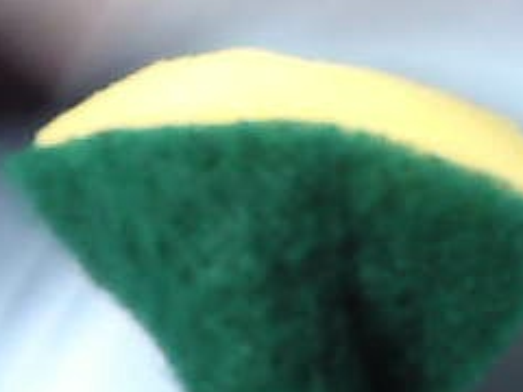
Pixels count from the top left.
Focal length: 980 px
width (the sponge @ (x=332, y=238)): 51 mm.
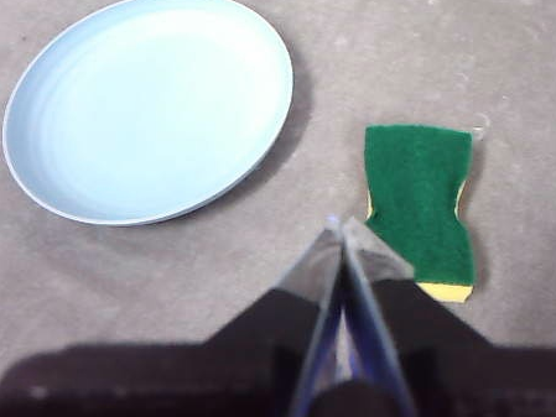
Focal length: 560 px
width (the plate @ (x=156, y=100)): 196 mm.
